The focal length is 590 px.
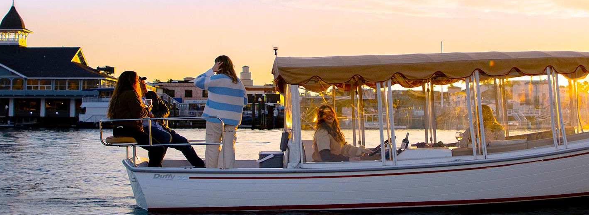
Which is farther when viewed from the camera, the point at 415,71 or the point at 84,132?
the point at 84,132

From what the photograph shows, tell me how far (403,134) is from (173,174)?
10.8 ft

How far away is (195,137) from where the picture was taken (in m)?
39.9

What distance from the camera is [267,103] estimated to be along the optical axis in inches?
2821

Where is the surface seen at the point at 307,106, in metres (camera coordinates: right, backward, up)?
(0.18, -8.28, 0.01)

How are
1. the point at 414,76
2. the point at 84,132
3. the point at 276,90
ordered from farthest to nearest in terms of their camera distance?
the point at 84,132 > the point at 276,90 > the point at 414,76

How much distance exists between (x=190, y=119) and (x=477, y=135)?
154 inches

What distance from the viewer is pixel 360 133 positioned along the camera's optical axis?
28.7 ft

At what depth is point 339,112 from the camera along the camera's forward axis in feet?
28.0

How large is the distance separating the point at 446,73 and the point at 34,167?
14562 mm

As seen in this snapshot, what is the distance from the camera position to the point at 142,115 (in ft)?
27.5

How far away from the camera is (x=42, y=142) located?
32.7 meters

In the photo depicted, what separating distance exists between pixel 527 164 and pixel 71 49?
66.5 metres

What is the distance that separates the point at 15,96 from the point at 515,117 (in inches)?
2472

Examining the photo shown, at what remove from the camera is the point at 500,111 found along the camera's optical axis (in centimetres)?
845

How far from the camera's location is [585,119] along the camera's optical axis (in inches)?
337

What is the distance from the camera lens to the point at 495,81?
28.0 feet

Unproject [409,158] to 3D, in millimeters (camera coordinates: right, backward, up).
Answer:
(1589, -8049, -700)

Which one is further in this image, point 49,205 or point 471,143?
point 49,205

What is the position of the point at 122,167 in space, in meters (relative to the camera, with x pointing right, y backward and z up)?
(-5.15, -18.04, -1.79)

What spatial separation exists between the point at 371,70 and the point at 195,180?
287cm

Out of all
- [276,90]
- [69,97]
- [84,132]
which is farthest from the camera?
[69,97]

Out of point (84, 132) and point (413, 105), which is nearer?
point (413, 105)
